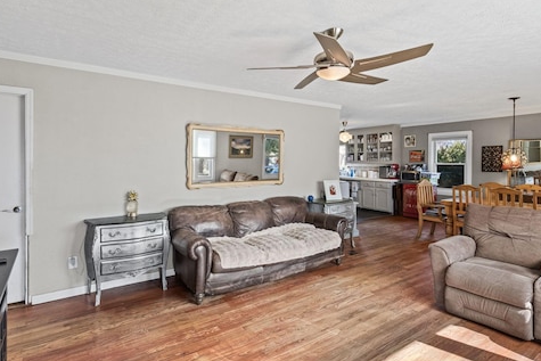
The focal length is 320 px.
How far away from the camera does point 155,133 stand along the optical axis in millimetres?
3741

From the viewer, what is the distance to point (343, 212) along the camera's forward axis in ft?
17.6

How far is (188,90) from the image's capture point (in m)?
3.95

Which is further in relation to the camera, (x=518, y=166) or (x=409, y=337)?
(x=518, y=166)

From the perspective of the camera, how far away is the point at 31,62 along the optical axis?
9.61 ft

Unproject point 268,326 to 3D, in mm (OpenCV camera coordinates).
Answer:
(-28, 1264, 2834)

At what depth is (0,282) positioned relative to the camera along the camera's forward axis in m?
1.53

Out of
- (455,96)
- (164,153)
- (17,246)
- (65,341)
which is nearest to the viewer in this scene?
(65,341)

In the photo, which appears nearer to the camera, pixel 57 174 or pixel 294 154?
pixel 57 174

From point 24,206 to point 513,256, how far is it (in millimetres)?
4775

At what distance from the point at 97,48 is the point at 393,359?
352 centimetres

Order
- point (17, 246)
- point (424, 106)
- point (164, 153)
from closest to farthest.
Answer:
point (17, 246) < point (164, 153) < point (424, 106)

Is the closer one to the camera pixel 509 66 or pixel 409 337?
pixel 409 337

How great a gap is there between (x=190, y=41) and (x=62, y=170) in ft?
6.23

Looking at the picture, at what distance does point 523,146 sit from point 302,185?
15.5 ft

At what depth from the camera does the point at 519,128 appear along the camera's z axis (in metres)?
6.63

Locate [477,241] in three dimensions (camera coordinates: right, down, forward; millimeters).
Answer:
(2193, 643, 3502)

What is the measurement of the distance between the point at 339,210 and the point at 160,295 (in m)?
3.11

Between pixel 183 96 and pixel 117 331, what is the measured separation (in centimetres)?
266

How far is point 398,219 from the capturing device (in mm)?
7773

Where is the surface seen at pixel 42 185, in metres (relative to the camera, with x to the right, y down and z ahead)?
(-2.28, 0.04, 3.06)

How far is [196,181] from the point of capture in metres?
4.10

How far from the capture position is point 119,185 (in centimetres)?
352
